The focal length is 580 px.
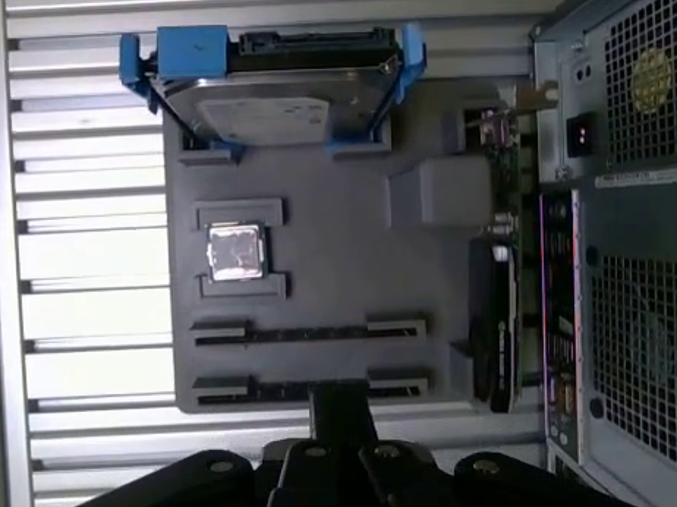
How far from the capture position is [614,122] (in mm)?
316

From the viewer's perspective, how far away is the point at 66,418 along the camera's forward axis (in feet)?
1.22

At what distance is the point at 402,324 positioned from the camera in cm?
35.7

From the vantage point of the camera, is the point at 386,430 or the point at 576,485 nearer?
the point at 576,485

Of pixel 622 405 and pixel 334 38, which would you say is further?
pixel 622 405

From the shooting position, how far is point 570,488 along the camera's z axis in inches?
4.15

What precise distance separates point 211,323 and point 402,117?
179 mm

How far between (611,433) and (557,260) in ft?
0.33

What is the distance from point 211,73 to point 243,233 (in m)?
0.15

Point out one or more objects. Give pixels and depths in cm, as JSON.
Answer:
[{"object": "drive", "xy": [276, 109], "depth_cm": 26.7}, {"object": "square chip", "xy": [235, 251], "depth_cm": 35.6}, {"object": "blue bracket", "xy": [191, 52], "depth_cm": 21.2}, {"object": "thin dark card", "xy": [501, 314], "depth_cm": 30.9}, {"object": "grey tray", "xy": [312, 217], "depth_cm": 37.0}]

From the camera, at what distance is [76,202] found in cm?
36.6

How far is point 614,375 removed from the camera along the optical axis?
0.31m

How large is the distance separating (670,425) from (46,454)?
36.0cm

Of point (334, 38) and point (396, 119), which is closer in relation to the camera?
point (334, 38)

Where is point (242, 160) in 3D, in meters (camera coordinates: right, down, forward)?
(-0.062, -0.059, 0.365)

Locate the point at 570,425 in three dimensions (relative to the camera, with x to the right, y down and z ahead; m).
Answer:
(0.135, 0.100, 0.350)

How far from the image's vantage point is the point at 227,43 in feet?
0.71

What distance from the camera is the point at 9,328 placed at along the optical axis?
14.40 inches
